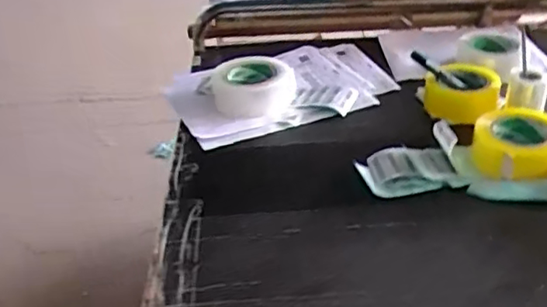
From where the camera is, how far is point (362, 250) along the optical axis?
0.68 metres

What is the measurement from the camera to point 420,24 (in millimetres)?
1208

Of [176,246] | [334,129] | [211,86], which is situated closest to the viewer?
[176,246]

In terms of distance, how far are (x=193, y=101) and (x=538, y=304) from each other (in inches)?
25.76

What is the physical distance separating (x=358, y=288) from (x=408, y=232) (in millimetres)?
102

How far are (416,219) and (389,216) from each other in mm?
33

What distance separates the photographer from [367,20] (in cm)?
123.7

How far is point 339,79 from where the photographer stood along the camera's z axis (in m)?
1.08

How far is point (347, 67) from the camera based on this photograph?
1.09 meters

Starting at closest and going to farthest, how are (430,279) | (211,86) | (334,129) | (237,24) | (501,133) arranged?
(430,279) < (501,133) < (334,129) < (211,86) < (237,24)

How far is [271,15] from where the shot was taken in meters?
1.21

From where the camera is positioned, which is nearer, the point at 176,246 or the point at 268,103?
the point at 176,246

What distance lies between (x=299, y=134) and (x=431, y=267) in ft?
1.14

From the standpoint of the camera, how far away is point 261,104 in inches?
38.85

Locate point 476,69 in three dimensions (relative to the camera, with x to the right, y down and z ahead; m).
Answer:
(0.331, -0.138, 0.976)

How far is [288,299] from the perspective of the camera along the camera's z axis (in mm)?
640

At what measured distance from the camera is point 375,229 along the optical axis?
0.71 meters

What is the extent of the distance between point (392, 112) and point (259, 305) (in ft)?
1.46

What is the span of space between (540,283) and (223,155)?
46.4cm

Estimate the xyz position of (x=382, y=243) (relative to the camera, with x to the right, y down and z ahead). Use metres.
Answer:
(0.124, 0.103, 0.686)

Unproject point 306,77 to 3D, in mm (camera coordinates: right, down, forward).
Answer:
(59, -133, 1076)

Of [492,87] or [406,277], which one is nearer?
[406,277]

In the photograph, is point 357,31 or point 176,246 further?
point 357,31
